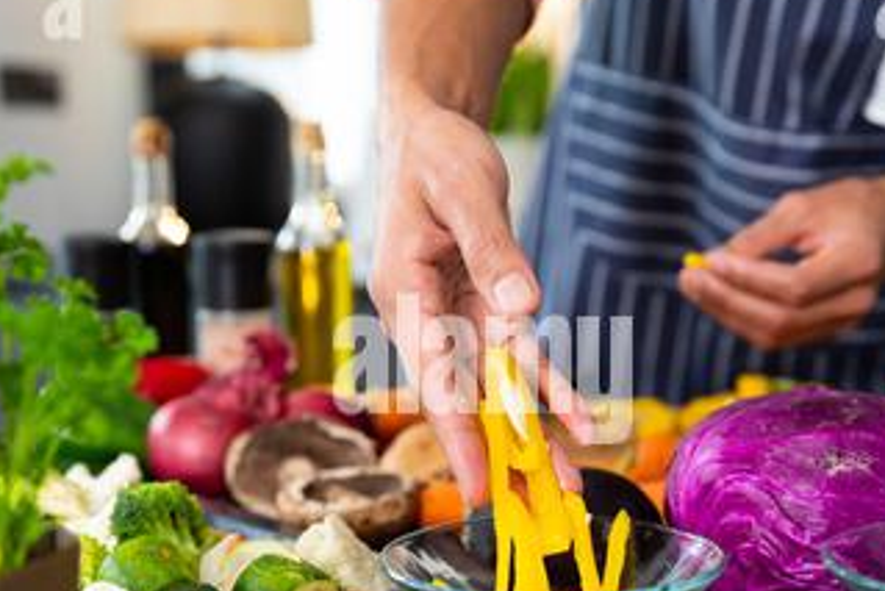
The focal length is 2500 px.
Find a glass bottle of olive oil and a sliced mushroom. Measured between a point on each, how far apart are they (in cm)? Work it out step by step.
Glass bottle of olive oil: pixel (314, 270), depth: about 181.6 cm
Sliced mushroom: pixel (289, 459), depth: about 143.2 cm
Offset in the image plane: about 12.9 cm
Depth offset = 181.6 - 143.2 = 38.4 cm
Total distance = sqrt(offset in the image plane^2 + depth offset^2) = sqrt(12.9^2 + 38.4^2) = 40.5 cm
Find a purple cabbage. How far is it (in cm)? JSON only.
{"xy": [808, 495], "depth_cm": 110.6}
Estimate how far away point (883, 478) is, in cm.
110.3
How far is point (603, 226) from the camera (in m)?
1.979
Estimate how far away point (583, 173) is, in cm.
198.5
